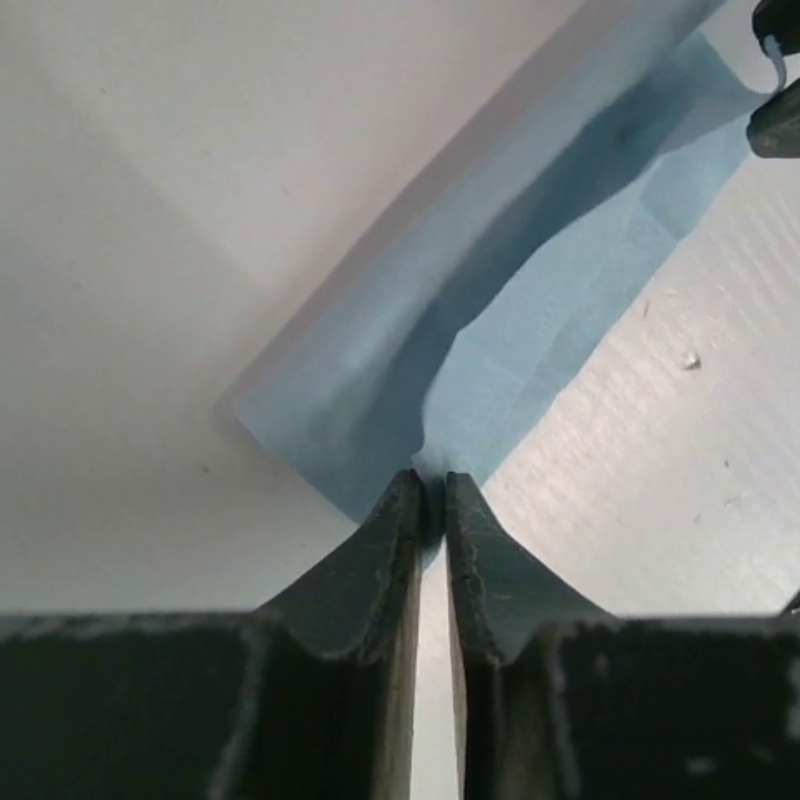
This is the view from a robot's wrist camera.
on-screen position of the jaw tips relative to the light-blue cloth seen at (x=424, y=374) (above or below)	below
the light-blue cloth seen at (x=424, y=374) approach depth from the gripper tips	2.5 cm
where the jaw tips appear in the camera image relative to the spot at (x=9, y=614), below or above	above
